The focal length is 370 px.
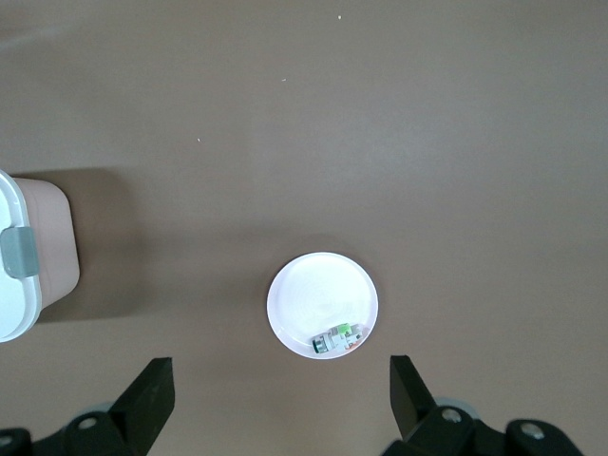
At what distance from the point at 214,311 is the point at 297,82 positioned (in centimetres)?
40.4

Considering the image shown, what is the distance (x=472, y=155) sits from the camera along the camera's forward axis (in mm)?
591

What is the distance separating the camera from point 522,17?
56.3cm

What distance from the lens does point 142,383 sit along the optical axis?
4.99 inches

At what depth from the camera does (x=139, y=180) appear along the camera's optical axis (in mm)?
605

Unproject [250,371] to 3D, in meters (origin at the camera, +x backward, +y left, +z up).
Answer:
(-0.644, 0.098, -0.250)

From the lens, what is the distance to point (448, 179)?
0.60 meters

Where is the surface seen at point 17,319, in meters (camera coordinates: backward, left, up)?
(-0.474, 0.376, -0.117)

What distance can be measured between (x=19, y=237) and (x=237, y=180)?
0.992ft

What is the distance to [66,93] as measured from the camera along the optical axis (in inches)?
23.16

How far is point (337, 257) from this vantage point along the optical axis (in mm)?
602

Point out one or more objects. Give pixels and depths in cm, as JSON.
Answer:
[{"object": "component", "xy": [336, 337], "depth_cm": 60.7}, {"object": "white plate", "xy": [313, 295], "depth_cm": 61.7}]

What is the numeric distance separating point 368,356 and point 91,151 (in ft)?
1.90

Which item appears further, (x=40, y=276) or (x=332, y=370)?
(x=332, y=370)

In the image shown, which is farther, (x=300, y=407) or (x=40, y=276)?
(x=300, y=407)

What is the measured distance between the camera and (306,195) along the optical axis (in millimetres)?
603

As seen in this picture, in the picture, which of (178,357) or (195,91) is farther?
(178,357)

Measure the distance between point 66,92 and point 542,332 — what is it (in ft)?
2.92
